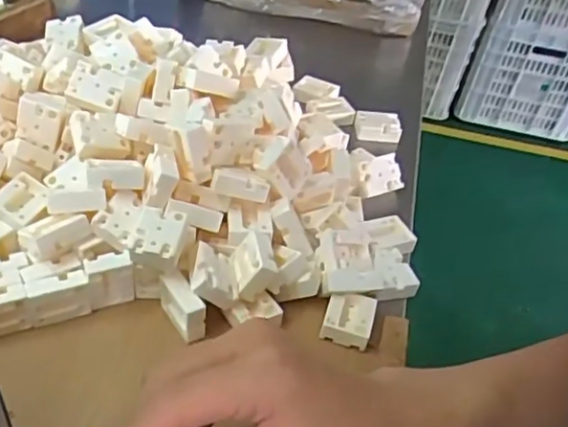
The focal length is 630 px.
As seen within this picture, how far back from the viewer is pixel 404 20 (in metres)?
0.728

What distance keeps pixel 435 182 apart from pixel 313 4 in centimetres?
121.7

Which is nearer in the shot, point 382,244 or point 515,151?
point 382,244

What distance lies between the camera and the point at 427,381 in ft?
1.028

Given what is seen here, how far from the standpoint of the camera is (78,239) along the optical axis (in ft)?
1.207

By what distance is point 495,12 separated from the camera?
1.960 metres

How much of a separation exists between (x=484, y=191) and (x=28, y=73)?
5.390 feet

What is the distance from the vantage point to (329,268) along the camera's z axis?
40.1cm

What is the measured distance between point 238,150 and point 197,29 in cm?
42.6

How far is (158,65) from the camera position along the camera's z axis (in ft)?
1.384

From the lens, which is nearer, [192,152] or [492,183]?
[192,152]

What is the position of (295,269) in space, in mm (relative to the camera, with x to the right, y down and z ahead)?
(6, 35, 387)

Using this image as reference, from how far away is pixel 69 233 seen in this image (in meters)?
0.362

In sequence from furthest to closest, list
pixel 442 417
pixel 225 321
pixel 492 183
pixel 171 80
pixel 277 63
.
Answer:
pixel 492 183 → pixel 277 63 → pixel 171 80 → pixel 225 321 → pixel 442 417

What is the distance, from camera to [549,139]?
216.7 cm

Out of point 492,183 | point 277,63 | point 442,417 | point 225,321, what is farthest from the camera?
point 492,183

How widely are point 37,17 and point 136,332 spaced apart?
0.385 meters

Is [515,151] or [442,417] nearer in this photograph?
[442,417]

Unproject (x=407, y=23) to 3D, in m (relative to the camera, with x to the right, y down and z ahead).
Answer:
(0.129, -0.201, 0.731)

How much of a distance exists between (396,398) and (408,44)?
0.533 meters

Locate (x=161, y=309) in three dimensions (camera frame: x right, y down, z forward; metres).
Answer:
(-0.077, 0.060, 0.383)

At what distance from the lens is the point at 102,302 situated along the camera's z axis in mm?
375

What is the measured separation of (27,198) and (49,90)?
0.091 meters
